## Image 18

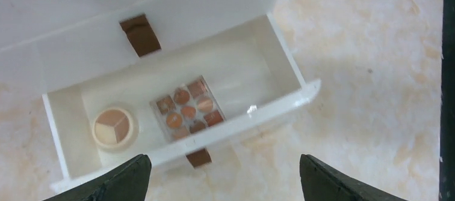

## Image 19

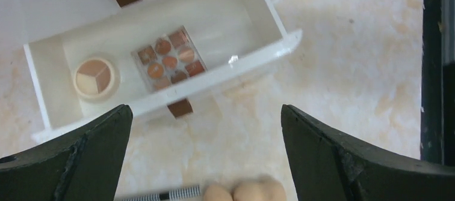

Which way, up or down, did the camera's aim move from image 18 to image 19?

down

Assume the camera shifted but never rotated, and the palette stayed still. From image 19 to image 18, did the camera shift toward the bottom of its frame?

no

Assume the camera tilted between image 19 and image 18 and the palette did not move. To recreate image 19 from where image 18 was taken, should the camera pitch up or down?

down

